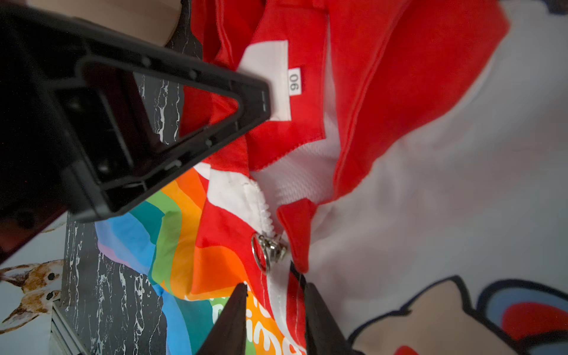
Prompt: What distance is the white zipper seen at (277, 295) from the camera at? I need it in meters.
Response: 0.101 m

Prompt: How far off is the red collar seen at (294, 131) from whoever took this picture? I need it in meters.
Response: 0.095 m

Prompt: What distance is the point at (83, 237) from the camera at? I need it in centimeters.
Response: 43.1 cm

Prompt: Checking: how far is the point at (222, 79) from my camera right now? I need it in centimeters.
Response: 8.4 cm

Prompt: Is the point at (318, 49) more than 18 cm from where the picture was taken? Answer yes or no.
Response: no

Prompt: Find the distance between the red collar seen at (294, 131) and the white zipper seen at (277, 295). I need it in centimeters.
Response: 7.6 cm

